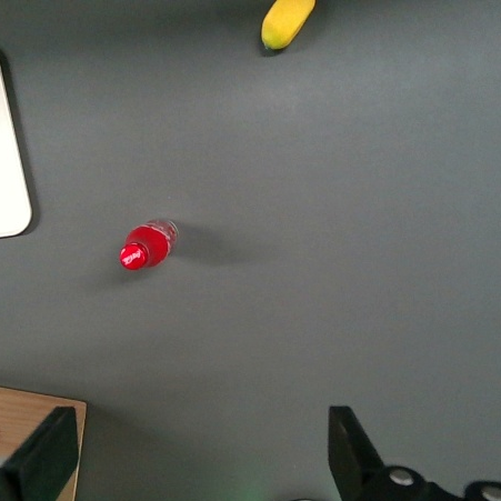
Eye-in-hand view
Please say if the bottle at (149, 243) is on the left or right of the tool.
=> Left
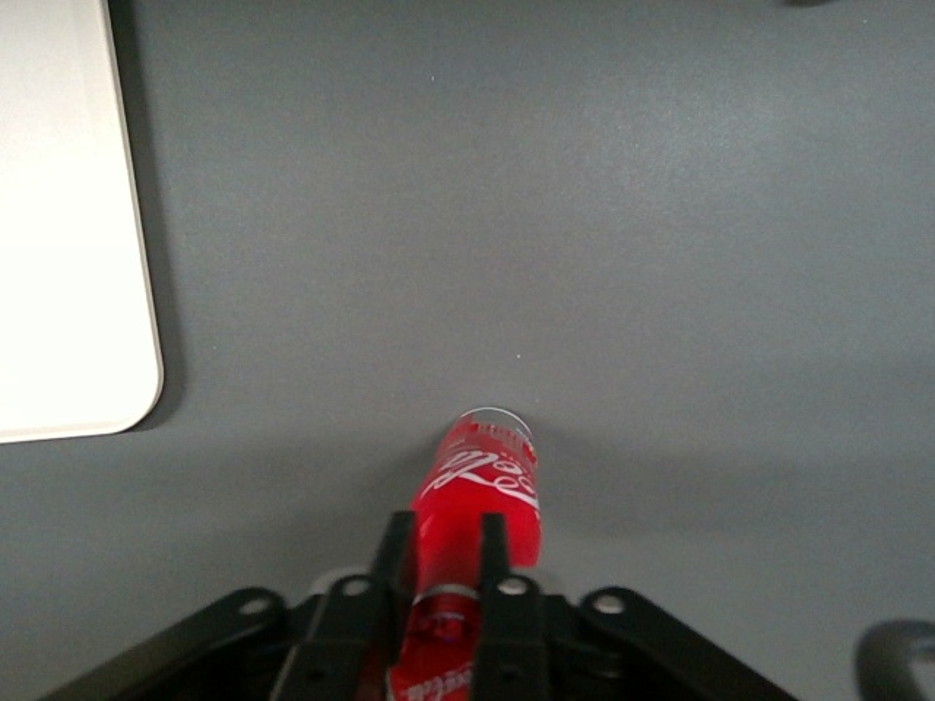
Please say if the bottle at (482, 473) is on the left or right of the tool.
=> Right
